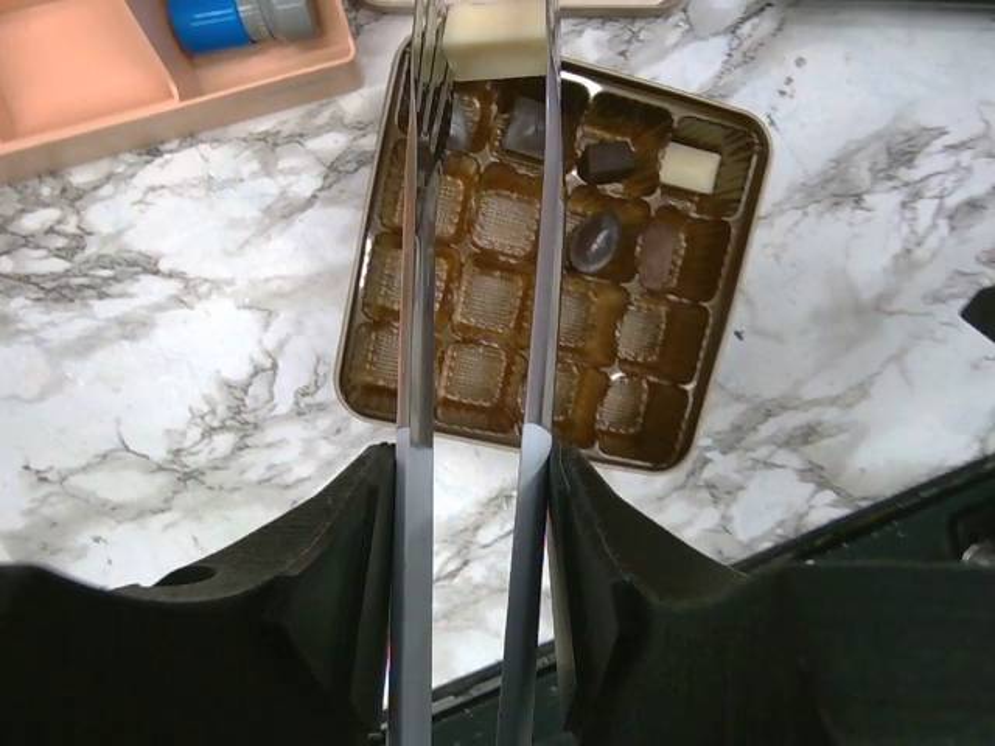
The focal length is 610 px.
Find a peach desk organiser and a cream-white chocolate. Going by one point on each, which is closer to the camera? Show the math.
Peach desk organiser: at (98, 78), depth ≈ 28.4 cm
Cream-white chocolate: at (492, 39), depth ≈ 14.8 cm
Comparison: 14.8 < 28.4
Closer: cream-white chocolate
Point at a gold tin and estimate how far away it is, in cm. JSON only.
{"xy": [638, 345], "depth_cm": 35.5}
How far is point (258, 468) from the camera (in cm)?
34.6
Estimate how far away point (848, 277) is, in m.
0.366
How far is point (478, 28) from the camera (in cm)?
15.0
